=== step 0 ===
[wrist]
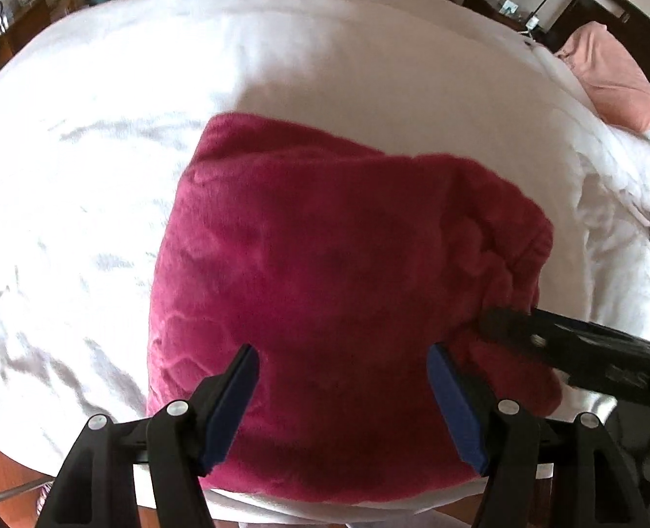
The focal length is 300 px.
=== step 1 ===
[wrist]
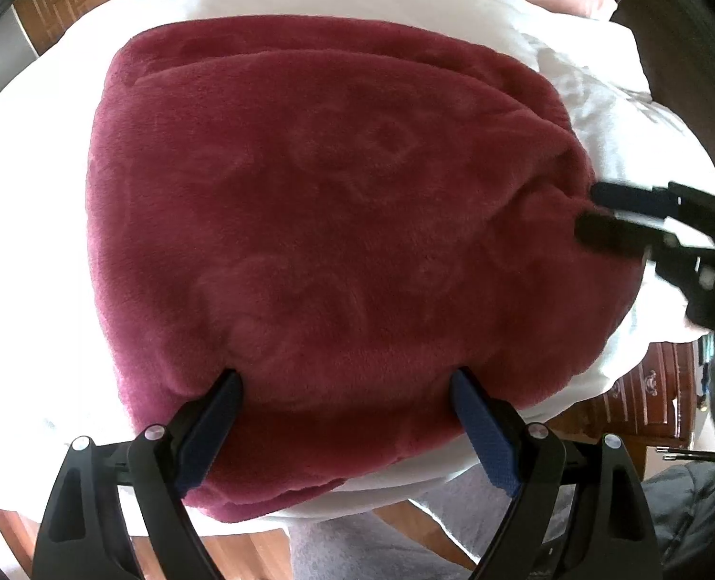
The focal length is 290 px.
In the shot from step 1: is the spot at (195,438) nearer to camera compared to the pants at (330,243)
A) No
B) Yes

B) Yes

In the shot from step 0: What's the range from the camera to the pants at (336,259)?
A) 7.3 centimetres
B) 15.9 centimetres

B) 15.9 centimetres

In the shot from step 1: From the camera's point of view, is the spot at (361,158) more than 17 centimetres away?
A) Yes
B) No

B) No

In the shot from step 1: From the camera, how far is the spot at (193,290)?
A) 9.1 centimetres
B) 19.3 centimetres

A) 9.1 centimetres

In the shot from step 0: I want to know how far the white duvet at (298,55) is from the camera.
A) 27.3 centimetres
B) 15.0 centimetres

A) 27.3 centimetres

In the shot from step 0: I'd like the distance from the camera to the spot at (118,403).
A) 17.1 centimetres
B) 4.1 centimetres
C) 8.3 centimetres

A) 17.1 centimetres

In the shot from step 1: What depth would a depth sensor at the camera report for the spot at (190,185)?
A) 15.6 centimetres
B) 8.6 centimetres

B) 8.6 centimetres

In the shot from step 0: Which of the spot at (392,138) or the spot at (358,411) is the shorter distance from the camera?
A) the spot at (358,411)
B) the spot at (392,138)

A) the spot at (358,411)

